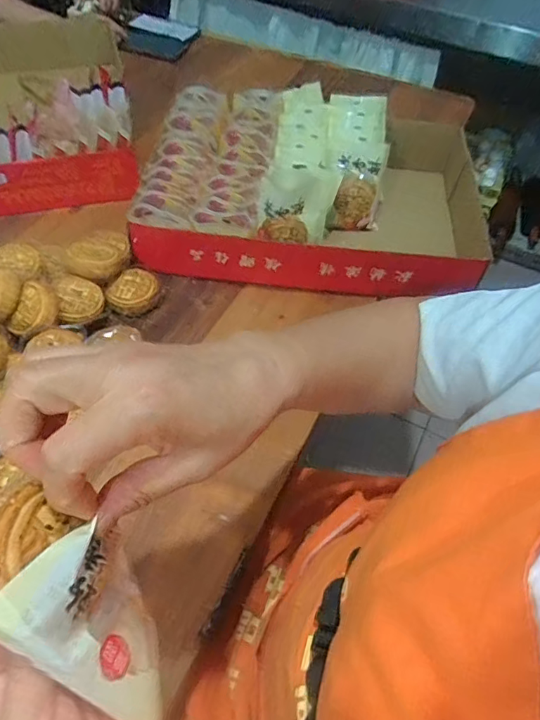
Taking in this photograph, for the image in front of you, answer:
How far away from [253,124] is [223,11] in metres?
0.897

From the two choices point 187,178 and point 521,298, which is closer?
point 521,298

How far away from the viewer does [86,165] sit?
2.334ft

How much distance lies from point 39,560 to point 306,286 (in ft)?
1.726

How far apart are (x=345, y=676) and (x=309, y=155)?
0.605 m

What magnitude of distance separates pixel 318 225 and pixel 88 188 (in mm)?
364

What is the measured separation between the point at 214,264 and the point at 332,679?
1.675ft

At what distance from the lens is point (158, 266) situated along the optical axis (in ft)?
2.225

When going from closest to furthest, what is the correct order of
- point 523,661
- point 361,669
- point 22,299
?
point 523,661 → point 361,669 → point 22,299

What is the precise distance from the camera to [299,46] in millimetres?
1361

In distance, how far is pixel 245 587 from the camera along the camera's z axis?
0.544m

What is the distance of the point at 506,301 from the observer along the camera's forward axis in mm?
317

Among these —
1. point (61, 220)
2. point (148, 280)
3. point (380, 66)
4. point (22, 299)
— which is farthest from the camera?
point (380, 66)

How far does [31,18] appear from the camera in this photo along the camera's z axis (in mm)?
969

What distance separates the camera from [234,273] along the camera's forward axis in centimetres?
67.3

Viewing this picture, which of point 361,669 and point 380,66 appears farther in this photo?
point 380,66

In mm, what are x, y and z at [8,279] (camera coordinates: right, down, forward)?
(-296, -91, 562)

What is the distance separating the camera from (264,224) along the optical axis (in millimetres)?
612

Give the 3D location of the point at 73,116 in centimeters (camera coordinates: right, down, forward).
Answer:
(-28.7, -35.6, 72.5)

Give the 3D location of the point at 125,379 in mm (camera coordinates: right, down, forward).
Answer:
(-65, 9, 223)

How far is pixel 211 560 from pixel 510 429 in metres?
0.328

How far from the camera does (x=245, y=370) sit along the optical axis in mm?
260

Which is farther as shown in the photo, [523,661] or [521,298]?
[521,298]
